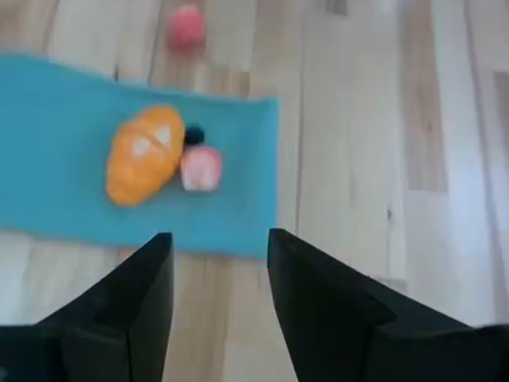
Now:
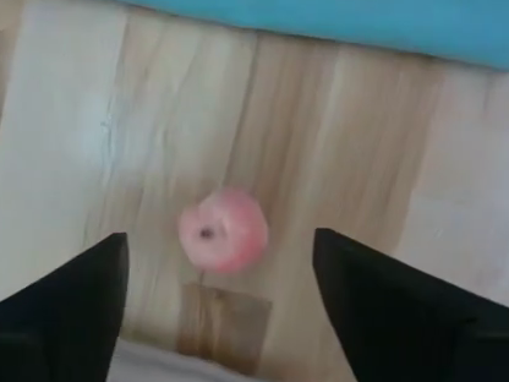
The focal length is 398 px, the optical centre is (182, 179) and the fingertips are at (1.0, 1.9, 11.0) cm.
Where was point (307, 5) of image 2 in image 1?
[146, 232]
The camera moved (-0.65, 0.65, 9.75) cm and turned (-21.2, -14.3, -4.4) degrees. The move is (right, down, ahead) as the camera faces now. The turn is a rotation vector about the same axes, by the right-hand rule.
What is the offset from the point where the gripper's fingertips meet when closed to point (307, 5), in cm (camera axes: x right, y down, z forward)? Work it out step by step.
Same point in image 1: (146, 232)
Lens distortion: small
Without the rotation = (146, 232) rotated by (21.2, 14.3, 4.4) degrees = (249, 83)
Disparity in y = 83 − 5 = 78 px
Pixels from centre = 83 − 179 = -96 px
Depth = (focal length × move down − pixels from centre × move ahead) / disparity = (398 × 0.65 − (-96) × 9.75) / 78 = (258.7 − (-936)) / 78 = 1194.7 / 78 = 15.3 cm
Right of the camera = (x − centre x) × depth / focal length = (307 − 182) × 15.3 / 398 = 4.8 cm
Down from the camera = (y − centre y) × depth / focal length = (5 − 179) × 15.3 / 398 = -6.7 cm
From the fingertips = (right, down, depth) − fingertips = (4.8, -6.7, 15.3) − (1.0, 1.9, 11.0) = (3.8, -8.6, 4.3) cm
Between the fingers? no
